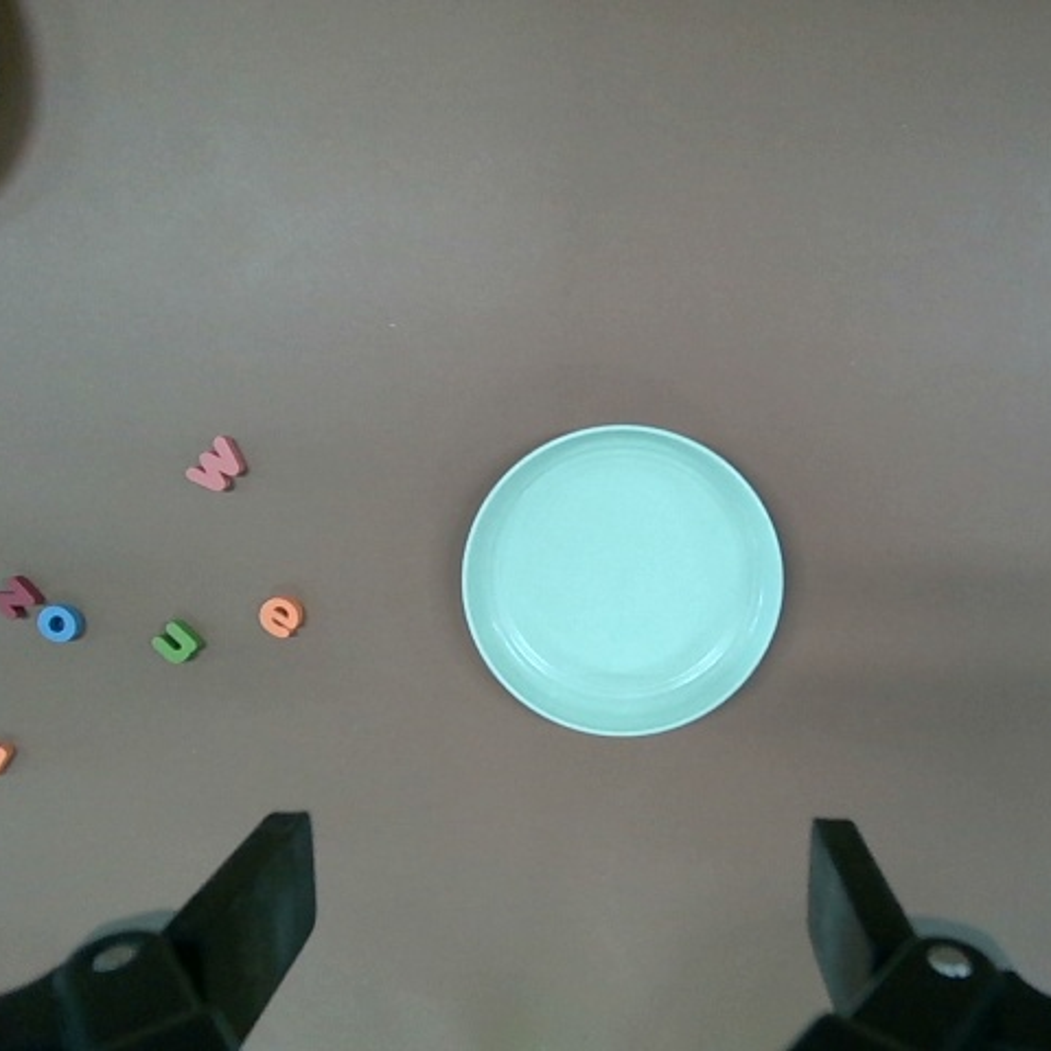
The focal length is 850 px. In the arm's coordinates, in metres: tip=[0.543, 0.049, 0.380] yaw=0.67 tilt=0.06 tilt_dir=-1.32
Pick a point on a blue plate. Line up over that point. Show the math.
Blue plate: pixel (622, 557)
Going straight down, the gripper lands at: (615, 524)
Offset right in the image ≈ 0.004 m
Offset up in the image ≈ -0.021 m
Image right, in the arm's axes = (cos(yaw), sin(yaw)) = (cos(0.67), sin(0.67)) = (0.784, 0.621)
Image up, in the arm's axes = (-sin(yaw), cos(yaw)) = (-0.621, 0.784)
Move = offset right × image right + offset up × image up = 0.004 × (0.784, 0.621) + (-0.021) × (-0.621, 0.784) = (0.016, -0.014) m
New position = tip + move = (0.543, 0.049) + (0.016, -0.014) = (0.559, 0.035) m
Length of the move = √(0.016² + (-0.014)²) = 0.021 m
Lined up already (within 0.02 m)? 0.021 ≥ 0.02, so no
